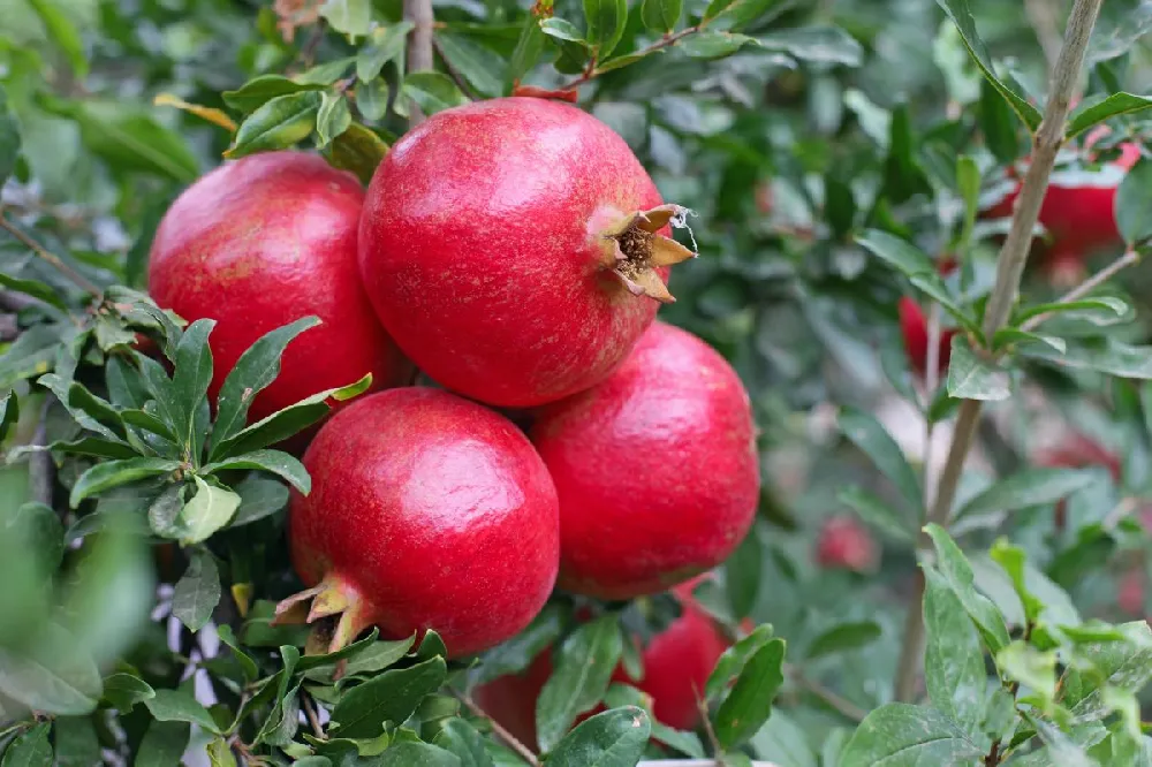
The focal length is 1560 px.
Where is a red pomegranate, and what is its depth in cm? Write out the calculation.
Pixel: (516, 249)
Opposite edges: (373, 180), (652, 316)
Apparent span = √((652 - 373)² + (316 - 180)²) = 310 px
True span ≈ 8.5 cm
Distance from the camera = focal length · true span / apparent span = 1560 · 8.5 / 310 = 42.8 cm
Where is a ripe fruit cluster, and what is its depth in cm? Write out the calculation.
Pixel: (490, 328)
Opposite edges: (268, 153), (715, 642)
Apparent span = √((715 - 268)² + (642 - 153)²) = 663 px
True span ≈ 18.6 cm
Distance from the camera = focal length · true span / apparent span = 1560 · 18.6 / 663 = 43.8 cm
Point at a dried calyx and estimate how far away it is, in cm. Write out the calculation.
Pixel: (645, 250)
Opposite edges: (634, 294), (659, 206)
Apparent span = √((659 - 634)² + (294 - 206)²) = 91 px
True span ≈ 2.5 cm
Distance from the camera = focal length · true span / apparent span = 1560 · 2.5 / 91 = 42.9 cm
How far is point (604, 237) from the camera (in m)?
0.424
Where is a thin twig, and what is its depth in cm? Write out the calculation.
Pixel: (639, 53)
Opposite edges: (560, 89), (705, 23)
Apparent span = √((705 - 560)² + (89 - 23)²) = 159 px
True span ≈ 4.9 cm
Distance from the camera = focal length · true span / apparent span = 1560 · 4.9 / 159 = 48.1 cm
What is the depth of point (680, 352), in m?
0.485
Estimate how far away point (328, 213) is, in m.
0.455
